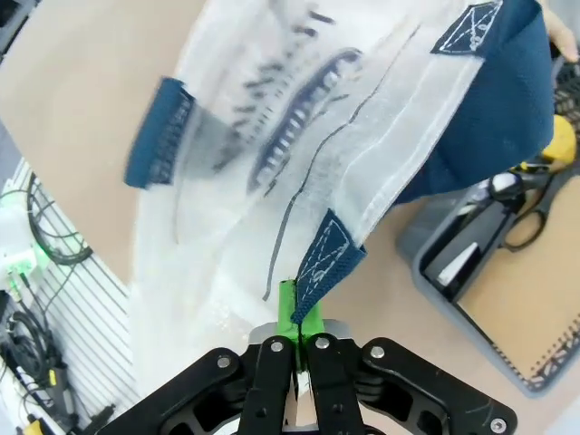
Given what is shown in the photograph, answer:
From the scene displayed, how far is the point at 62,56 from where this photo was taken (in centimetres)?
39.2

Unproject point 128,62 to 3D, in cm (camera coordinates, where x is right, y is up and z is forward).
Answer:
(-21.2, 22.3, 37.6)

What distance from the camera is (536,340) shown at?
0.295 metres

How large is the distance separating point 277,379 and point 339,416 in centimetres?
2.2

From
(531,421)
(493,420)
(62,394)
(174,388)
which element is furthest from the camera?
(62,394)

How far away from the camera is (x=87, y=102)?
15.32 inches

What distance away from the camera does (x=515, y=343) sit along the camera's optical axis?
0.306 meters

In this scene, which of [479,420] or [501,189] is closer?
[479,420]

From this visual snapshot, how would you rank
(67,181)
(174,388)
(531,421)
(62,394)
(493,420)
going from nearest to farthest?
(493,420)
(174,388)
(531,421)
(67,181)
(62,394)

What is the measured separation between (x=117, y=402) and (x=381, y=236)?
0.637 m

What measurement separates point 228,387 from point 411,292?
0.984 feet

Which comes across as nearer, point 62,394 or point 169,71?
point 169,71

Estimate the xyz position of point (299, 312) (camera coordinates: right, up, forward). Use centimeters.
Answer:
(0.5, -3.1, 11.8)

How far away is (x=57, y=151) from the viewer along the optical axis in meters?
0.401

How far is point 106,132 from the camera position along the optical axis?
15.24 inches

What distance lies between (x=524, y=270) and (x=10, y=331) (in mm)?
995

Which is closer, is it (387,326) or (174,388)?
(174,388)

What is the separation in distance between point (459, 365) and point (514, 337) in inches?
2.94

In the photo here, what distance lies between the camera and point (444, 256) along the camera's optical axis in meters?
0.307

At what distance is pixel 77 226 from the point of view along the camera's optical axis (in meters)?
0.404

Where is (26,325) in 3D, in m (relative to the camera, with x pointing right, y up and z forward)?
(-0.575, -0.219, 0.554)

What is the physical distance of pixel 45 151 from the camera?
0.405 metres

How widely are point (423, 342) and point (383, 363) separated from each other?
0.980 feet
